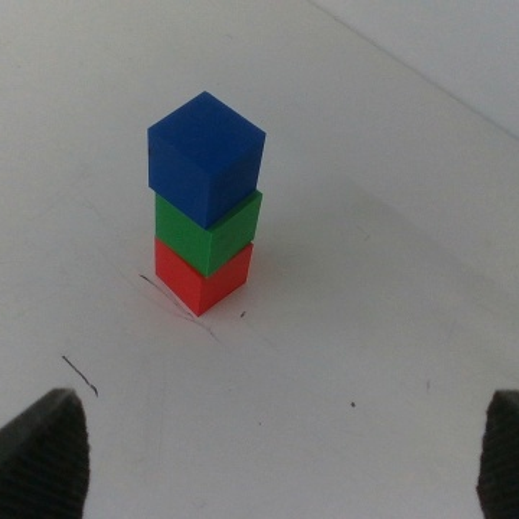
(1) Which direction and how far sideways to align the fingertips with the green cube near 206,247? (in centimetres) No need to be exact.
Solution: left 4
(2) What's the along-axis gap between the gripper tips and the blue cube near 203,139? (in centimetres) No need to be exact. Number only.
Solution: 27
(3) Along the approach axis only, how far from the fingertips to the green cube near 206,247? (in centimetres) No need to be exact. Number only.
Solution: 29
(4) Whether the blue cube near 203,139 is to the gripper's right.
Solution: No
